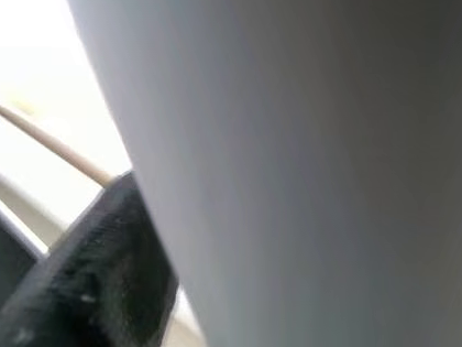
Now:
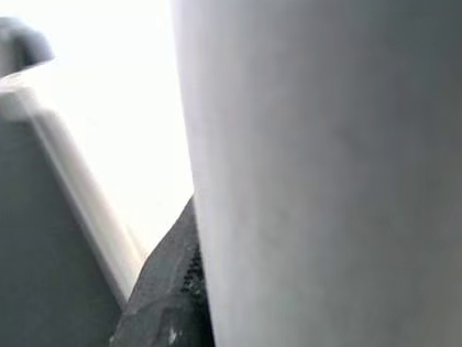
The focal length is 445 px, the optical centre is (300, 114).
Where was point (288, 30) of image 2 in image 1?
out of view
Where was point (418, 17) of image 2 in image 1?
out of view
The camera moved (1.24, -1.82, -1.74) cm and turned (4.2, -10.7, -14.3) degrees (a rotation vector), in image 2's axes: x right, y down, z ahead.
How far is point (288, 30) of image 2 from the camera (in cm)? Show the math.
In image 1: out of view, so can't triangulate
Estimated depth ~ 4.5 cm
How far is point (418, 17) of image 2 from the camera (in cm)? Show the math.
In image 1: out of view, so can't triangulate
Estimated depth ~ 4.2 cm
